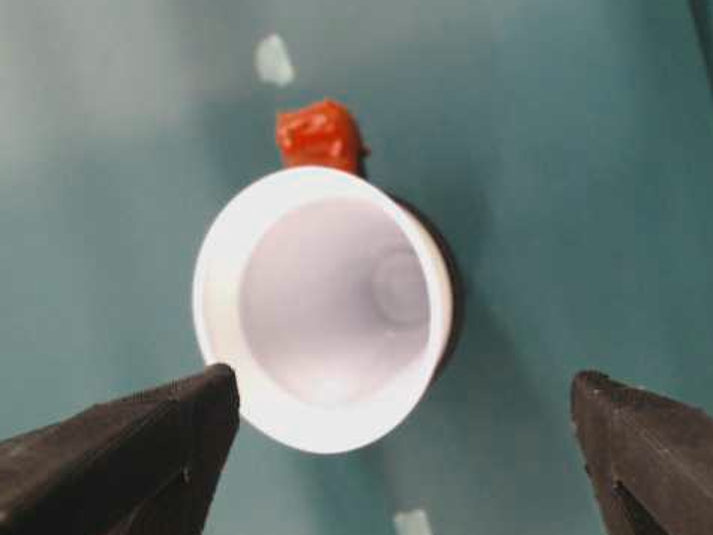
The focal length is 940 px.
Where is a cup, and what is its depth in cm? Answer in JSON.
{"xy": [321, 310], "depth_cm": 32.8}
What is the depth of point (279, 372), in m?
0.30
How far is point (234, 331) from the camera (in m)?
0.29
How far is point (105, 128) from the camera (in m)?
0.36
